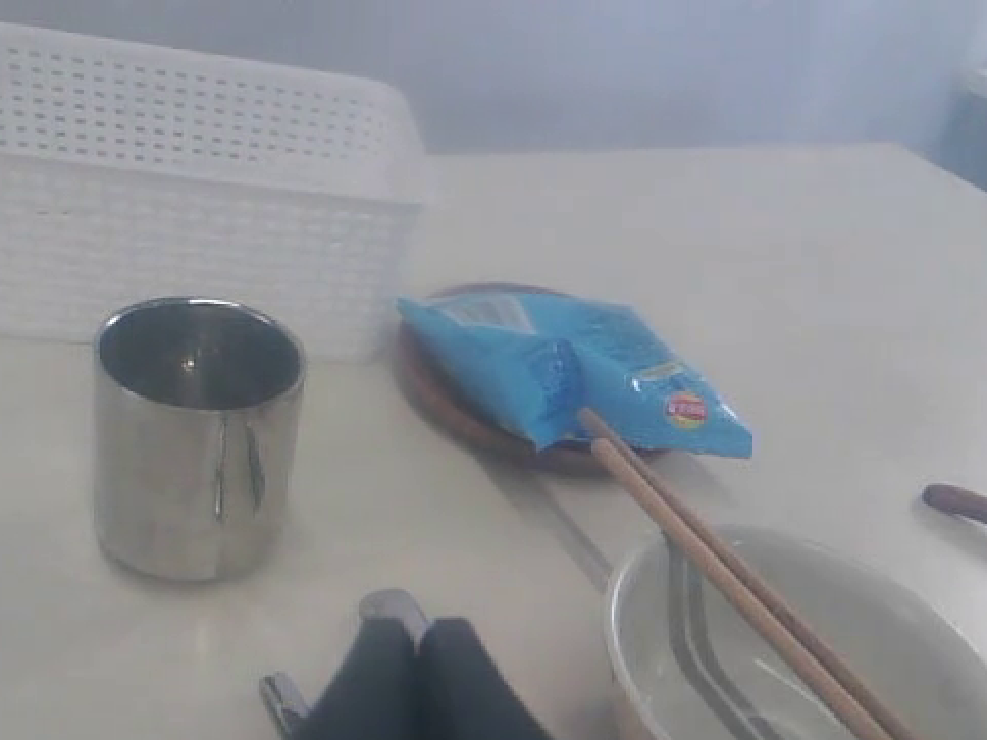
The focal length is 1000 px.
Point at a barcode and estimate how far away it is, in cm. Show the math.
Location: (478, 310)
Endpoints: (448, 305), (525, 315)
Size in the image = √((525 - 448)² + (315 - 305)²) = 78 px
True size ≈ 3.6 cm
Distance = focal length · true size / size in the image = 1000 · 3.6 / 78 = 46.2 cm
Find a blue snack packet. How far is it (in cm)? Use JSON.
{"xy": [537, 357], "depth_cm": 42.5}
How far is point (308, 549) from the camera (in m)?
0.39
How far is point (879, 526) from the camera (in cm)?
47.5
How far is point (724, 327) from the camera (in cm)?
61.5
